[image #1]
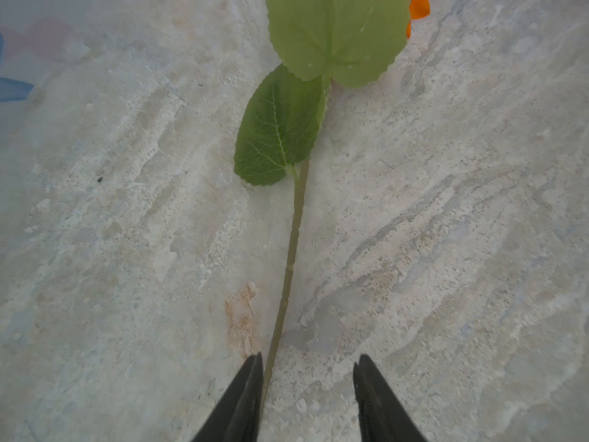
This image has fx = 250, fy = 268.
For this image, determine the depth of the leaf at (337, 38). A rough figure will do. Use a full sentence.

In camera coordinates, the leaf at (337, 38) has a depth of 128 mm.

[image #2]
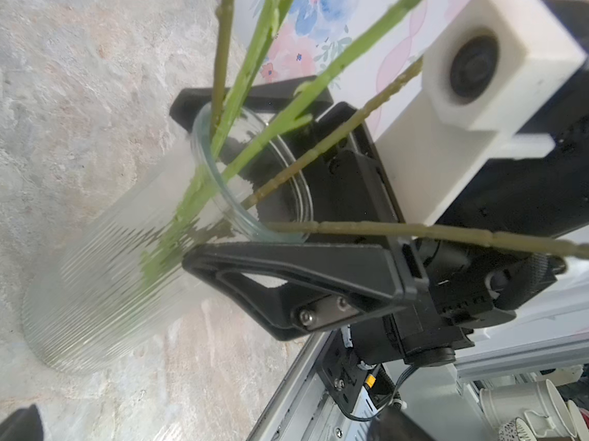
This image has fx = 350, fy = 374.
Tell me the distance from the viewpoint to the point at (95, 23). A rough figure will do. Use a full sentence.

From the viewpoint of this photo, the point at (95, 23) is 394 mm away.

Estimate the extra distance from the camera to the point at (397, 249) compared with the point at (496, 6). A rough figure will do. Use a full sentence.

From the camera, the point at (397, 249) is more distant than the point at (496, 6) by 29 mm.

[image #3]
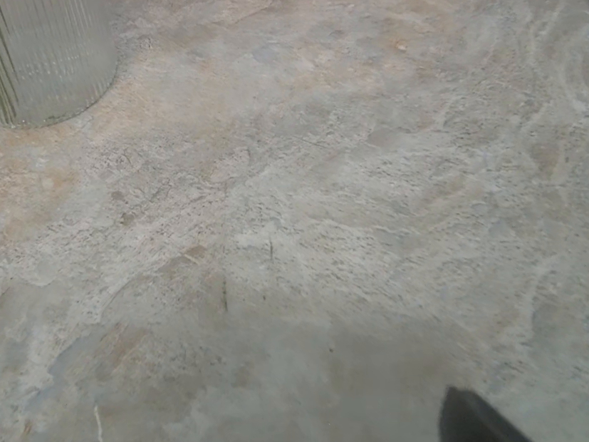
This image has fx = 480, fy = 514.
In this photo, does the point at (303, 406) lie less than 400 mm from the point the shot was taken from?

yep

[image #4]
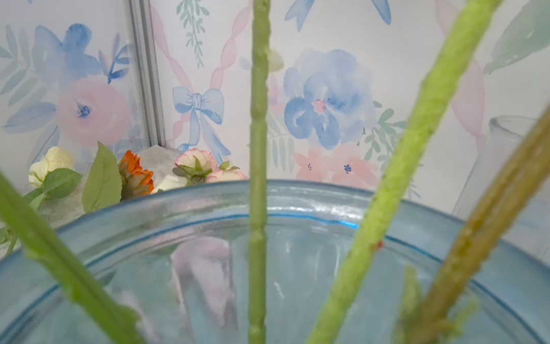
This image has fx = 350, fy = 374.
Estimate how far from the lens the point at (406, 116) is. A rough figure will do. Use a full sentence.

The distance between the lens and the point at (406, 116) is 478 mm.

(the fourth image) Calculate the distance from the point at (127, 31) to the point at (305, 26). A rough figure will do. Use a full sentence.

Measured point to point, the point at (127, 31) and the point at (305, 26) are 377 mm apart.

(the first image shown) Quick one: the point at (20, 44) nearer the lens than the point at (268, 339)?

nope

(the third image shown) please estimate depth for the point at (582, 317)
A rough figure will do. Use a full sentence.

In camera coordinates, the point at (582, 317) has a depth of 213 mm.

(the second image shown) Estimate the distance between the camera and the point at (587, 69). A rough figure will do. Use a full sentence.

Measured from the camera, the point at (587, 69) is 119 mm away.

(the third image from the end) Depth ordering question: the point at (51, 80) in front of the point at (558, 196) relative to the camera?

nope

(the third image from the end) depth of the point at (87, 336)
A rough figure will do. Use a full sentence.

From where the picture was taken, the point at (87, 336) is about 189 mm away.

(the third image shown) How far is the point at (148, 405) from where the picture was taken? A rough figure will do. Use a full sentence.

As far as I can tell, the point at (148, 405) is 172 mm from the camera.

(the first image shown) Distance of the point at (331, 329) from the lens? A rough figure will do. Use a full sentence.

The point at (331, 329) sits 140 mm from the camera.

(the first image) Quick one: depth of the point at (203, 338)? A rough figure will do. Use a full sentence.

The camera is separated from the point at (203, 338) by 143 mm.

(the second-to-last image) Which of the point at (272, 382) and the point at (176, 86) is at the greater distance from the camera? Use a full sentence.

Comparing how far the point at (272, 382) and the point at (176, 86) are from the camera, the farther is the point at (176, 86).

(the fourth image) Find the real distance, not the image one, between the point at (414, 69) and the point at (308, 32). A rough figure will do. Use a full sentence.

Measured in 3D, the distance from the point at (414, 69) to the point at (308, 32) is 160 mm.

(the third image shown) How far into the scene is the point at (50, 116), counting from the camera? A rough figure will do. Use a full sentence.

The point at (50, 116) sits 232 mm from the camera.

